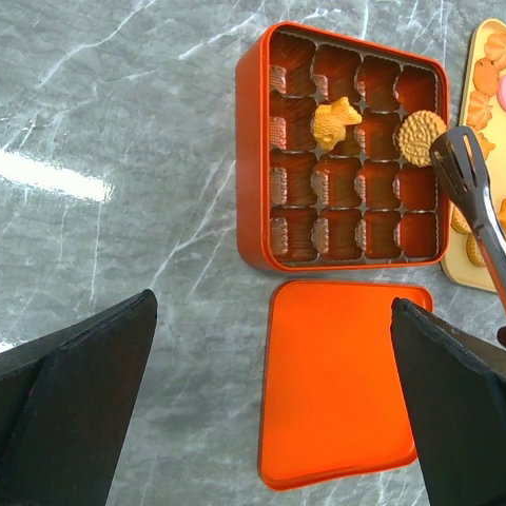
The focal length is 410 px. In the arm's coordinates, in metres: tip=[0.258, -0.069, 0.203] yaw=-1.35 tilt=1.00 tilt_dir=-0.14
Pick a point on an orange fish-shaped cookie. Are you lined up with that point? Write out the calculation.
Orange fish-shaped cookie: at (333, 116)
Where the gripper would land, going straight down: (164, 283)
Offset right in the image ≈ 0.118 m
Offset up in the image ≈ 0.133 m
Image right, in the arm's axes = (cos(yaw), sin(yaw)) = (cos(-1.35), sin(-1.35)) = (0.219, -0.976)
Image up, in the arm's axes = (-sin(yaw), cos(yaw)) = (0.976, 0.219)
Move = offset right × image right + offset up × image up = 0.118 × (0.219, -0.976) + 0.133 × (0.976, 0.219) = (0.156, -0.086) m
Goal = tip + move = (0.258, -0.069) + (0.156, -0.086) = (0.414, -0.155) m
Distance to move = √(0.156² + (-0.086)²) = 0.178 m
Lined up (within 0.02 m)? 0.178 ≥ 0.02, so no
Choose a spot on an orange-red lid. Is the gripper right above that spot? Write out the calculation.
Orange-red lid: at (335, 422)
Where the gripper would land, going straight down: (164, 283)
Offset right in the image ≈ 0.161 m
Offset up in the image ≈ -0.133 m
Image right, in the arm's axes = (cos(yaw), sin(yaw)) = (cos(-1.35), sin(-1.35)) = (0.219, -0.976)
Image up, in the arm's axes = (-sin(yaw), cos(yaw)) = (0.976, 0.219)
Move = offset right × image right + offset up × image up = 0.161 × (0.219, -0.976) + (-0.133) × (0.976, 0.219) = (-0.095, -0.186) m
Goal = tip + move = (0.258, -0.069) + (-0.095, -0.186) = (0.163, -0.255) m
Distance to move = √((-0.095)² + (-0.186)²) = 0.209 m
Lined up (within 0.02 m)? 0.209 ≥ 0.02, so no
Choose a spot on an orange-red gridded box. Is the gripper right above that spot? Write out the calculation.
Orange-red gridded box: at (326, 52)
Where the gripper would land, going straight down: (164, 283)
Offset right in the image ≈ 0.114 m
Offset up in the image ≈ 0.187 m
Image right, in the arm's axes = (cos(yaw), sin(yaw)) = (cos(-1.35), sin(-1.35)) = (0.219, -0.976)
Image up, in the arm's axes = (-sin(yaw), cos(yaw)) = (0.976, 0.219)
Move = offset right × image right + offset up × image up = 0.114 × (0.219, -0.976) + 0.187 × (0.976, 0.219) = (0.207, -0.070) m
Goal = tip + move = (0.258, -0.069) + (0.207, -0.070) = (0.465, -0.139) m
Distance to move = √(0.207² + (-0.070)²) = 0.219 m
Lined up (within 0.02 m)? 0.219 ≥ 0.02, so no
